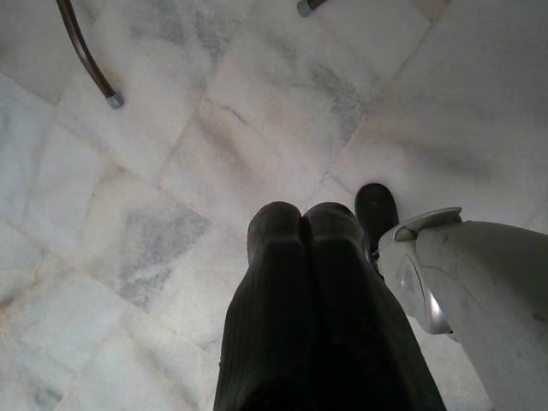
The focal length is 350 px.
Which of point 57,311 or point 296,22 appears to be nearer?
point 296,22

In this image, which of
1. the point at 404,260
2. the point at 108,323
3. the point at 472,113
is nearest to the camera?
the point at 404,260

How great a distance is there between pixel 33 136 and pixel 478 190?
88.3cm

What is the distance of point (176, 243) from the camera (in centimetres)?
69.8

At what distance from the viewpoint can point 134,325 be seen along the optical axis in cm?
73.7

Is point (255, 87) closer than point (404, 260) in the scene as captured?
No

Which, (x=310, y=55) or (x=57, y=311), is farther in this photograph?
(x=57, y=311)

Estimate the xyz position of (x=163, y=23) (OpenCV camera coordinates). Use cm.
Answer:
(-21.4, -34.6, 66.1)

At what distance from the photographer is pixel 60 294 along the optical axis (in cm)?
76.6

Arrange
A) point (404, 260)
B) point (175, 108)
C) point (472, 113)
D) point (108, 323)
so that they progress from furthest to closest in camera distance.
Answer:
point (108, 323)
point (175, 108)
point (472, 113)
point (404, 260)

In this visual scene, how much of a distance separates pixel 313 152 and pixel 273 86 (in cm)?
14.2

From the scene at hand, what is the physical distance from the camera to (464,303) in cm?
18.4

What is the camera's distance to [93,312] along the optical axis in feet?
2.473

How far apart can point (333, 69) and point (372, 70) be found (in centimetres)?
6.7

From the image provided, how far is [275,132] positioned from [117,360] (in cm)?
59.6

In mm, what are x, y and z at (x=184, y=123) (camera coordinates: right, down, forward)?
(-177, -156, 670)

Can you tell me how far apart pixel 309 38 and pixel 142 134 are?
36.7 cm

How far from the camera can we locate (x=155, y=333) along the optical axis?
0.730 m

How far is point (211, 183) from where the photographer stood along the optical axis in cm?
67.2

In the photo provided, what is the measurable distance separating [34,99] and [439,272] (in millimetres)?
837

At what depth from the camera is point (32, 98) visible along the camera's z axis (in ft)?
2.385

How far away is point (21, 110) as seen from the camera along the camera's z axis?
2.412 feet

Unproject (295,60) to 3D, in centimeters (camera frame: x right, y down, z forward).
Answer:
(3.5, -26.2, 63.0)
